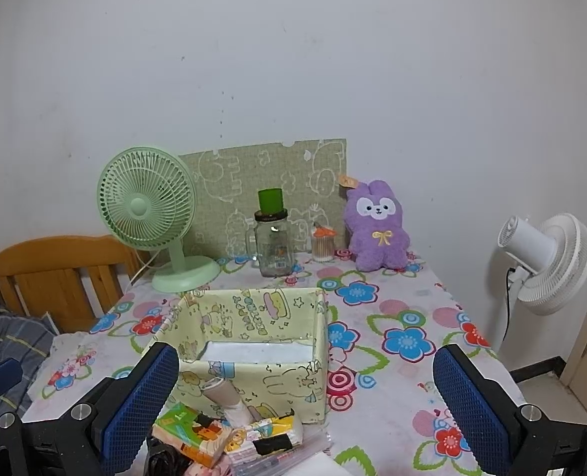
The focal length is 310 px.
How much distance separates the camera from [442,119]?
680mm

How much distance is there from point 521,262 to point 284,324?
633mm

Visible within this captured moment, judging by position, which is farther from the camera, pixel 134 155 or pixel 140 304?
pixel 140 304

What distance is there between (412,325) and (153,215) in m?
0.499

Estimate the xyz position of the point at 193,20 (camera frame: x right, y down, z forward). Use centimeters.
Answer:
(-25.6, -55.2, 60.5)

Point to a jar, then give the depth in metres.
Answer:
(276, 246), 0.643 metres

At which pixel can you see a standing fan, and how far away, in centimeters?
(543,261), 58.5 centimeters

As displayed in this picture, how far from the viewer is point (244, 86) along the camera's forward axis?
2.199 feet

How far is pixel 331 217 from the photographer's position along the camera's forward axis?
772mm

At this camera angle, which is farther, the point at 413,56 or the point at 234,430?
the point at 413,56

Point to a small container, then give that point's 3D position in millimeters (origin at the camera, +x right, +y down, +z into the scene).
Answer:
[324,244], at (71, 14, 705)

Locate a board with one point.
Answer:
[258, 186]

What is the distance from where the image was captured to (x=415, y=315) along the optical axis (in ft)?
1.548

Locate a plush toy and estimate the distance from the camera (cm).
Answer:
(378,231), 64.3 cm

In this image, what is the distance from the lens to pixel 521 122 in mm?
663

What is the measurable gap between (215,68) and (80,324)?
0.925 meters

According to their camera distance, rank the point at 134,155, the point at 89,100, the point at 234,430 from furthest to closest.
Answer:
the point at 89,100 → the point at 134,155 → the point at 234,430

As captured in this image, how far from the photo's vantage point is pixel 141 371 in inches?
3.21

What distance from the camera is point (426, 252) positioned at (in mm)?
795

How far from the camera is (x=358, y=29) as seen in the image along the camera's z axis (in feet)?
2.014

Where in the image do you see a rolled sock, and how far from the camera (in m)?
[228, 398], 0.261 m

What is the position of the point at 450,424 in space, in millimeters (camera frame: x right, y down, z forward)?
(172, 203, 259)

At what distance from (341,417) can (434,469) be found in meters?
0.124
